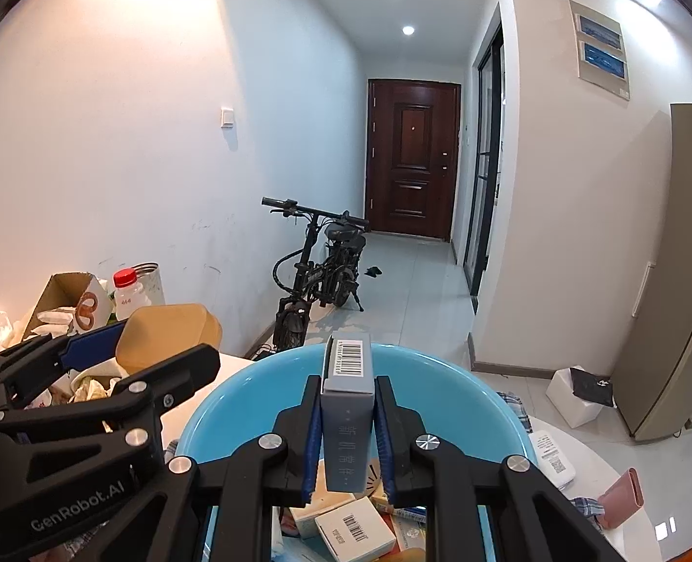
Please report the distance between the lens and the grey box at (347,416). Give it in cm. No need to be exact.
10 centimetres

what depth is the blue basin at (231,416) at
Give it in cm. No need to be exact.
25 centimetres

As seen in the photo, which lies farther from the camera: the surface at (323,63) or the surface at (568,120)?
the surface at (323,63)

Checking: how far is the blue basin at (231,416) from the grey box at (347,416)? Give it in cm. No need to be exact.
21 centimetres

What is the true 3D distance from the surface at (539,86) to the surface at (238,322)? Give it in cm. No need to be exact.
186 centimetres

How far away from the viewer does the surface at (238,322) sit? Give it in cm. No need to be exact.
147 centimetres

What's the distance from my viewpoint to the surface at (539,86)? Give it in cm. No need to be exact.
90 centimetres

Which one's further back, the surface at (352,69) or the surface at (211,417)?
the surface at (352,69)

